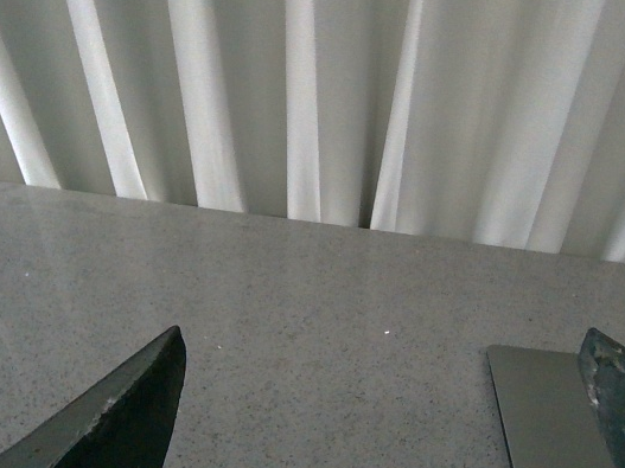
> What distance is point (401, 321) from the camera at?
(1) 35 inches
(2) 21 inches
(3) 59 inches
(2) 21 inches
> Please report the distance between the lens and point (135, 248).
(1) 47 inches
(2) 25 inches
(2) 25 inches
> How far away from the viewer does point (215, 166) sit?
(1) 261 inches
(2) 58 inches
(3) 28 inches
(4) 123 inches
(3) 28 inches
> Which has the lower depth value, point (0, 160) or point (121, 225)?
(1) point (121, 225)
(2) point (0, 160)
(1) point (121, 225)
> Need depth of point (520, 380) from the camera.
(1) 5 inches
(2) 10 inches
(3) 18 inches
(3) 18 inches
